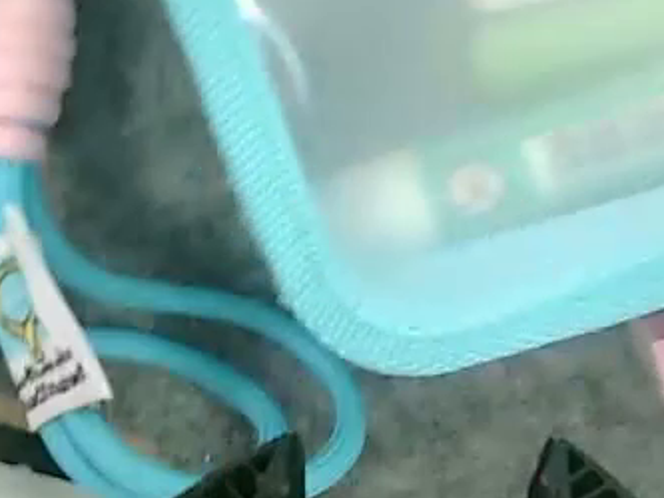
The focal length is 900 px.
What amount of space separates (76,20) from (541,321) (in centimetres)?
9.4

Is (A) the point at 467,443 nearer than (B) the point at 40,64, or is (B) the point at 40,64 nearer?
(B) the point at 40,64

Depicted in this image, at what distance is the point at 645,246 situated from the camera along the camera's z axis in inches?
6.46

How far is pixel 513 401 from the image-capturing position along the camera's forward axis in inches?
7.04

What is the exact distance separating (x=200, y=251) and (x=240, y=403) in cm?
3.0

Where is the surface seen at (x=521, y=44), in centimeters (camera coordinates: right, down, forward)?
(3.3, -3.6, 15.9)

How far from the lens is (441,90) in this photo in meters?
0.16

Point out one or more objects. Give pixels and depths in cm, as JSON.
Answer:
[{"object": "pink sleeve", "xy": [18, 48], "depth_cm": 14.8}]

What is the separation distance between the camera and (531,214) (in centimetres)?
16.6

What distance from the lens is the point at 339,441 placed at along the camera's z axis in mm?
177

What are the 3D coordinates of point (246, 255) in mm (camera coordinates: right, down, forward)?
(-16, 1, 171)

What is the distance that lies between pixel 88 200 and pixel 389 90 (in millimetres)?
58

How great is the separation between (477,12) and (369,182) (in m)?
0.04

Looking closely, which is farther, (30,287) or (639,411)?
(639,411)

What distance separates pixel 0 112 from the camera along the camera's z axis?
0.15 metres

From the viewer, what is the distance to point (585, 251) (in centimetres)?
16.4

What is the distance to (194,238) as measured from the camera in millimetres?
170

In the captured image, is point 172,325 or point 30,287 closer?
point 30,287
